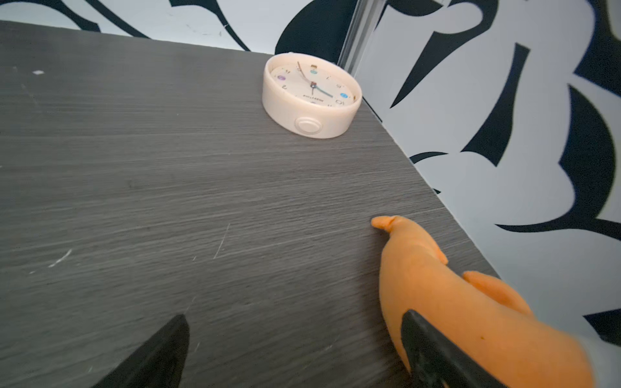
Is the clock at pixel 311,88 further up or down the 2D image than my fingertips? Up.
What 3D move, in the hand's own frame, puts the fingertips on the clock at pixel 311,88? Right: 0.8 cm; up: 7.8 cm; forward: 23.0 cm.
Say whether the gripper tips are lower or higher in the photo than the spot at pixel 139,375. Higher.
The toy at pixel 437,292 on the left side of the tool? Nope.
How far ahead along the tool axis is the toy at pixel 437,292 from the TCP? 1.7 cm.
